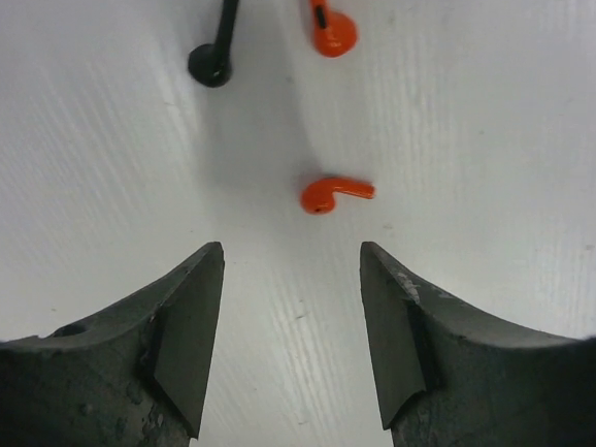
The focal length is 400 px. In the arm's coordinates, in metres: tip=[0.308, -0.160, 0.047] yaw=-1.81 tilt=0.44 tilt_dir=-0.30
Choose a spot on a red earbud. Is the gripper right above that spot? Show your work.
Red earbud: pixel (318, 201)
Where the gripper would land: (287, 207)
Gap right in the image ≈ 0.013 m
Gap up in the image ≈ 0.006 m
Image right, in the arm's axes = (cos(yaw), sin(yaw)) = (cos(-1.81), sin(-1.81)) = (-0.237, -0.972)
Image up, in the arm's axes = (-sin(yaw), cos(yaw)) = (0.972, -0.237)
Move = gap right * image right + gap up * image up = 0.013 * (-0.237, -0.972) + 0.006 * (0.972, -0.237) = (0.003, -0.014) m
Target = tip + move = (0.308, -0.160) + (0.003, -0.014) = (0.311, -0.174) m
Length of the move = sqrt(0.003^2 + (-0.014)^2) = 0.014 m
Lined up (within 0.02 m)? 0.014 < 0.02, so yes
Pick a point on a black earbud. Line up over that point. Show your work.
Black earbud: pixel (210, 67)
Where the gripper would land: (287, 207)
Gap right in the image ≈ -0.027 m
Gap up in the image ≈ 0.062 m
Image right, in the arm's axes = (cos(yaw), sin(yaw)) = (cos(-1.81), sin(-1.81)) = (-0.237, -0.972)
Image up, in the arm's axes = (-sin(yaw), cos(yaw)) = (0.972, -0.237)
Move = gap right * image right + gap up * image up = -0.027 * (-0.237, -0.972) + 0.062 * (0.972, -0.237) = (0.067, 0.012) m
Target = tip + move = (0.308, -0.160) + (0.067, 0.012) = (0.375, -0.148) m
Length of the move = sqrt(0.067^2 + 0.012^2) = 0.068 m
Lined up before the move (within 0.02 m)? 0.068 >= 0.02, so no
